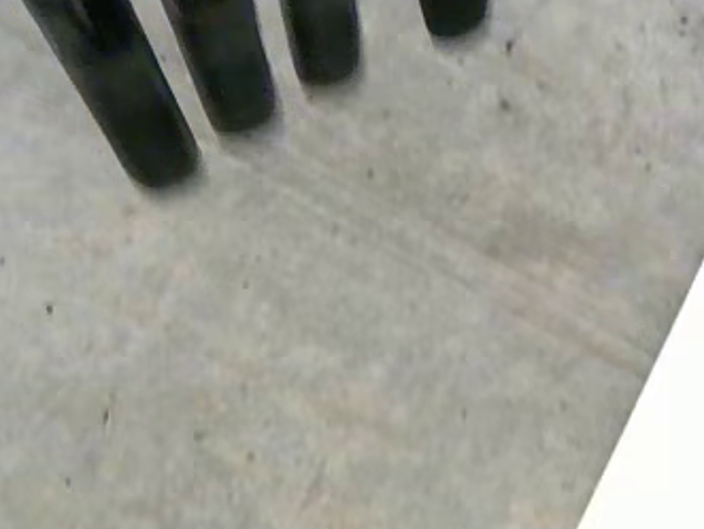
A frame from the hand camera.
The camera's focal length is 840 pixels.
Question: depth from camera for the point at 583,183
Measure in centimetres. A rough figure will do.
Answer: 50 centimetres

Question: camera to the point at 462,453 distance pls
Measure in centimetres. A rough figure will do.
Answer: 46 centimetres

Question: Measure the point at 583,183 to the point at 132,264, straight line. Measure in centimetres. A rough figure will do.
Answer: 27 centimetres

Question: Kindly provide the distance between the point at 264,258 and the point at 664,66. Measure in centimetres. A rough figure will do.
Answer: 28 centimetres

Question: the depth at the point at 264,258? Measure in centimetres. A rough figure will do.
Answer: 49 centimetres

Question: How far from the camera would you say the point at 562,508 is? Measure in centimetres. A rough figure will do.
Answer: 46 centimetres

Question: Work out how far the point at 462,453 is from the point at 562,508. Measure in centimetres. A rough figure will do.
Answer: 7 centimetres

